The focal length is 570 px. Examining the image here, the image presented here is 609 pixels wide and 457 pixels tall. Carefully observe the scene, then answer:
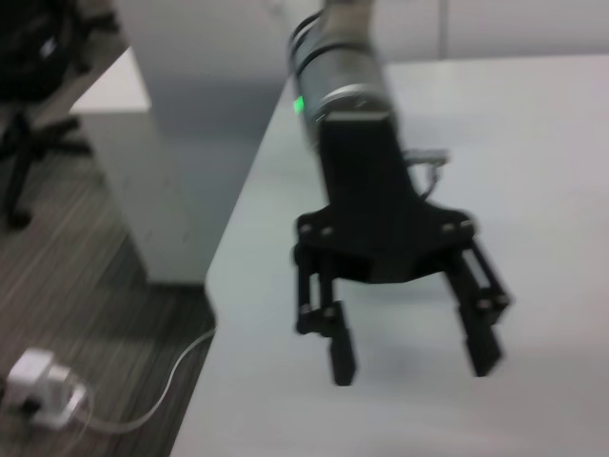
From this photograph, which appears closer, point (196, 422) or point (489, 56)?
point (196, 422)

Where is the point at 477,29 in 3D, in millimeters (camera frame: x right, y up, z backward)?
(200, 240, -699)

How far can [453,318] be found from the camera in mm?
385

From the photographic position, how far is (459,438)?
12.48 inches

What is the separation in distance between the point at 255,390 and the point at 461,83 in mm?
454

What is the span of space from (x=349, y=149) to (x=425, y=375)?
0.483 feet

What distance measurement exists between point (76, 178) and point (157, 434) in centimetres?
111.7

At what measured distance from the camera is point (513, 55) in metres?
0.711

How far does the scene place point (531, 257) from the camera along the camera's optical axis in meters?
0.425

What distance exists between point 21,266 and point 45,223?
0.641ft

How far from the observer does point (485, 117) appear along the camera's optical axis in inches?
23.39

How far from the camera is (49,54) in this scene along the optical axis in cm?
214.9

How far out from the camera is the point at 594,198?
47.3 centimetres

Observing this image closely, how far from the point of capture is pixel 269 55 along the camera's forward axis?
0.760 meters

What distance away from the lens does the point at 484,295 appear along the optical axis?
0.822ft

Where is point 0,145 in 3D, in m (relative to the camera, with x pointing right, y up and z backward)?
(-1.103, 0.301, -2.069)

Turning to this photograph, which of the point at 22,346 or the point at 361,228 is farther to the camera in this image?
the point at 22,346

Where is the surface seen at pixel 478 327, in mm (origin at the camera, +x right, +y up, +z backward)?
(72, -42, -248)

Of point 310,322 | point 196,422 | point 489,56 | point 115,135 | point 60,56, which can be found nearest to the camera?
point 310,322

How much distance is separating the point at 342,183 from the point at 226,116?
0.584 metres

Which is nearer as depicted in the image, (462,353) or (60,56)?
(462,353)

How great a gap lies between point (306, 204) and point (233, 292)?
4.75 inches

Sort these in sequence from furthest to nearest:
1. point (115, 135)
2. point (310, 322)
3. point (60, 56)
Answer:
point (60, 56) > point (115, 135) > point (310, 322)
